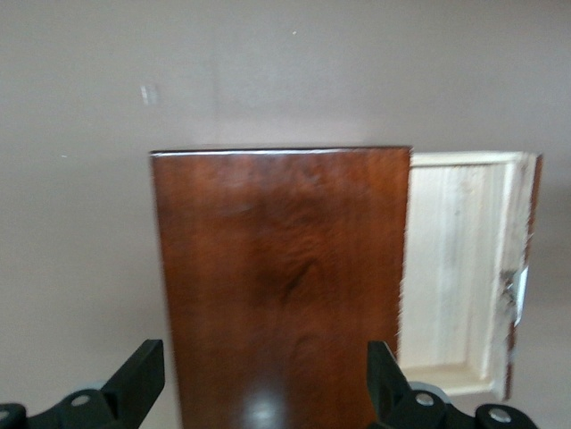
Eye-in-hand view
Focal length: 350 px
Q: Is the surface at 45,253 less than 10 inches out from the lens?
A: No
Q: Is the surface at 526,81 less than 10 inches out from the lens?
A: No
Q: Is the surface at 288,363 less than 32 inches out from the lens?
A: Yes
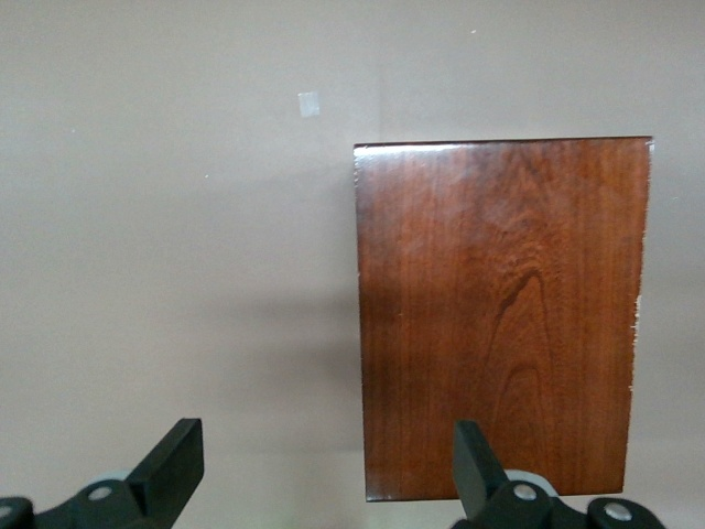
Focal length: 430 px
Q: Is the surface at 487,41 less than 9 inches out from the lens?
A: No
Q: Is the surface at 297,310 less than 45 inches out from the lens?
A: Yes
Q: Is the surface at 610,378 less than 20 inches out from the lens?
A: Yes
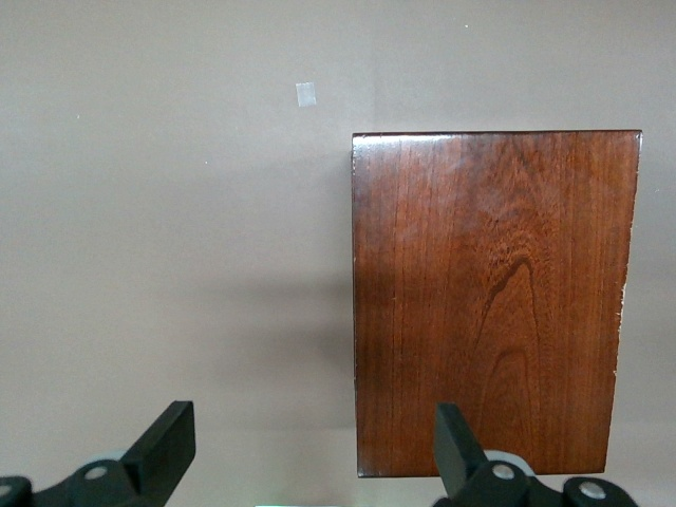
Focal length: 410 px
Q: Is the surface at 508,469 less than 8 inches out from the lens?
A: Yes
Q: Is the surface at 659,489 less than 10 inches out from the lens?
A: No
Q: Is the surface at 177,302 less than 10 inches out from the lens?
A: No
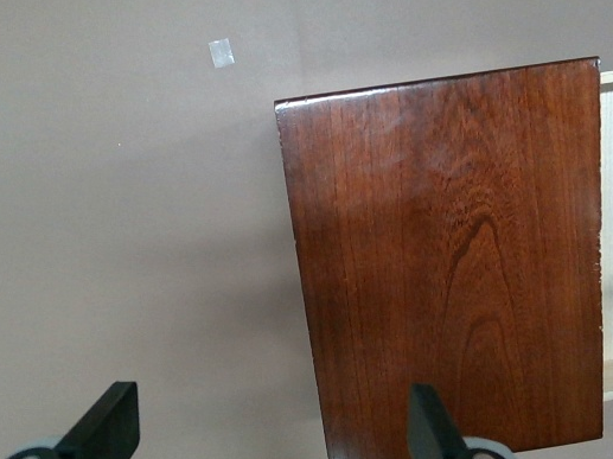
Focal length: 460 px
Q: Is the surface at 452,403 less than 23 inches out from the lens?
A: Yes
Q: Is the surface at 579,121 less than 30 inches out from the lens?
A: Yes
Q: Is the surface at 368,121 less than 8 inches out from the lens?
A: No
